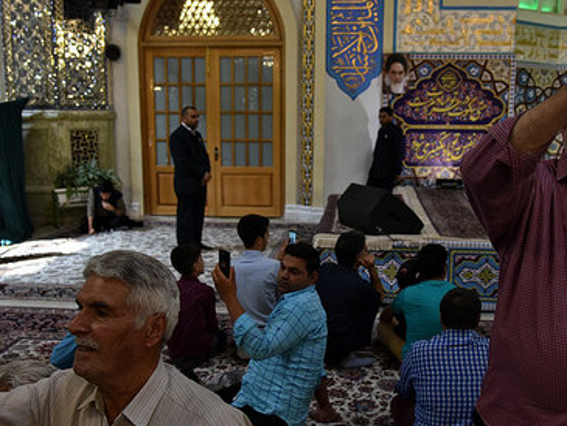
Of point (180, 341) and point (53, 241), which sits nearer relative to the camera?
point (180, 341)

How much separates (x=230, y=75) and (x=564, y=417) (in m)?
7.31

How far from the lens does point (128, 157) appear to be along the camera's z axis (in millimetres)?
8317

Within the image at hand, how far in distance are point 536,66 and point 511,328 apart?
8686 millimetres

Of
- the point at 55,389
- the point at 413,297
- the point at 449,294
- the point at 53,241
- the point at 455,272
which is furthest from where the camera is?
the point at 53,241

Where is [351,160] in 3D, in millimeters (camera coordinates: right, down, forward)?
(796, -601, 7709)

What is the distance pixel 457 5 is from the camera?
720 centimetres

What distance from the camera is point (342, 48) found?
24.4ft

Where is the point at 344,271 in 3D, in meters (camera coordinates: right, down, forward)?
(0.33, 0.31, 3.56)

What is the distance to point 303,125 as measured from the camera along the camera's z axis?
7.84 m

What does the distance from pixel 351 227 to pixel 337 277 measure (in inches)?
58.3

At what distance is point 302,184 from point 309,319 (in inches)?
218

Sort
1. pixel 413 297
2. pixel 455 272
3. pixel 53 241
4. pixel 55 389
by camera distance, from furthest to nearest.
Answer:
1. pixel 53 241
2. pixel 455 272
3. pixel 413 297
4. pixel 55 389

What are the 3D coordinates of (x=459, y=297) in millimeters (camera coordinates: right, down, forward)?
(646, 312, 2415)

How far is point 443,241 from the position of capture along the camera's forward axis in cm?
456

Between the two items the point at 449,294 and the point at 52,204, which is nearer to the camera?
the point at 449,294

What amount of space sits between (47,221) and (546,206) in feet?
23.3

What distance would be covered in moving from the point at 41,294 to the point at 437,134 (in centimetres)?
456

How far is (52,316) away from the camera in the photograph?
14.8 feet

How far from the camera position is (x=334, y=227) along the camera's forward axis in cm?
515

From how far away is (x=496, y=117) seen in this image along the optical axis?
24.2ft

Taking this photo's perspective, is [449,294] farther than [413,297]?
No

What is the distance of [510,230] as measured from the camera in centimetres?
135
